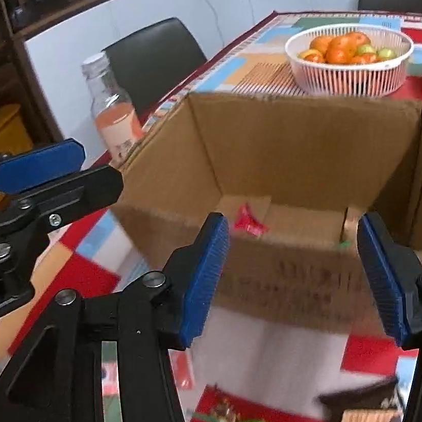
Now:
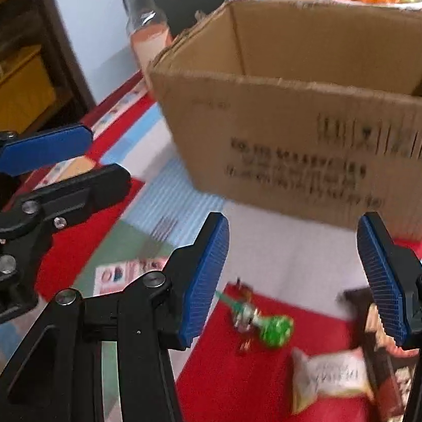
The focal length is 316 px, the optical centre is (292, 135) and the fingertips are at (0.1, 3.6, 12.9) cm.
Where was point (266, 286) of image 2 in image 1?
[244, 391]
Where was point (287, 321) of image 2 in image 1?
out of view
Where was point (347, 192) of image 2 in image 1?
[315, 312]
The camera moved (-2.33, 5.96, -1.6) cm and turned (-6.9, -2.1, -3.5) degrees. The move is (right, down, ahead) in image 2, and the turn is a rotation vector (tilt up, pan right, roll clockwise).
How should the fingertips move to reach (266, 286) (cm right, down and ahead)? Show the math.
Match in image 1: (244, 391)
Lens distortion: too large to triangulate
Depth by eye: about 23.5 cm
Right of the camera: about -2.1 cm
Down from the camera: about 12.3 cm
From the fingertips = (right, down, depth) - fingertips = (-2.1, 12.3, 23.5) - (0.1, 3.6, 12.9) = (-2.2, 8.7, 10.6) cm
Is that point where the fingertips would close? no
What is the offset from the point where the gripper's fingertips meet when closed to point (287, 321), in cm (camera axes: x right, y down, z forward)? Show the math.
Match in image 1: out of view, so can't triangulate
Depth by eye: about 19.8 cm
Right of the camera: about -0.3 cm
Down from the camera: about 13.4 cm
From the fingertips = (right, down, depth) - fingertips = (-0.3, 13.4, 19.8) - (0.1, 3.6, 12.9) = (-0.4, 9.8, 6.9) cm
Is that point where the fingertips would close? no
